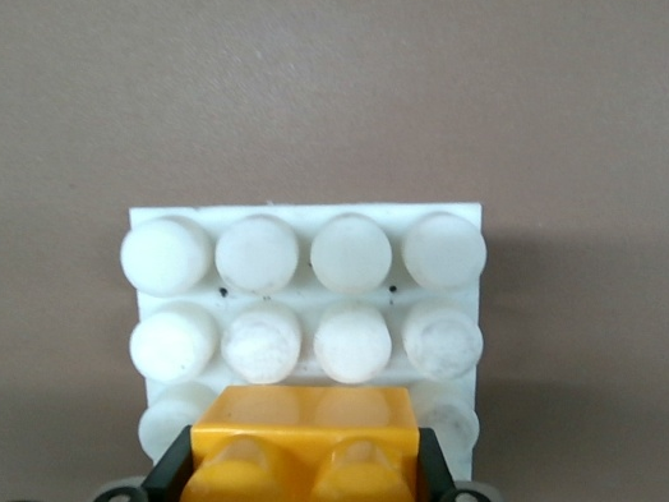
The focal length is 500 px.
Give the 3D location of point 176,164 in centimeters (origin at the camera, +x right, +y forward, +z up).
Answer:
(-5.6, 17.8, 3.1)

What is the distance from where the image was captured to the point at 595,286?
0.615 feet

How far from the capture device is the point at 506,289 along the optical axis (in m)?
0.188

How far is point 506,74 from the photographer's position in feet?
0.572

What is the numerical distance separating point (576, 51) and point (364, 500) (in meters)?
0.162

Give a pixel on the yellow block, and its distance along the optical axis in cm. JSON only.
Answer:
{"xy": [303, 473], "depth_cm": 13.6}

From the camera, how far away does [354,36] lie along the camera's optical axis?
17.2cm

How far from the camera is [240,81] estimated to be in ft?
0.568

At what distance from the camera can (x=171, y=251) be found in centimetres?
16.9

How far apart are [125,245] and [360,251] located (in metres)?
0.078

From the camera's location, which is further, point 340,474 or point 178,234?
point 178,234

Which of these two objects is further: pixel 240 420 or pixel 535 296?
pixel 535 296

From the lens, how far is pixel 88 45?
17.1cm

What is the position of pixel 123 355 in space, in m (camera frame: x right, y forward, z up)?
(-0.083, 0.193, -0.041)

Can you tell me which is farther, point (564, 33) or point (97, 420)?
point (97, 420)

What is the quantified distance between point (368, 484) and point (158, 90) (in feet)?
0.471

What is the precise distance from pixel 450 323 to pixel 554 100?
0.089 metres

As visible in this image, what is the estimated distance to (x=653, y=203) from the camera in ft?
0.599
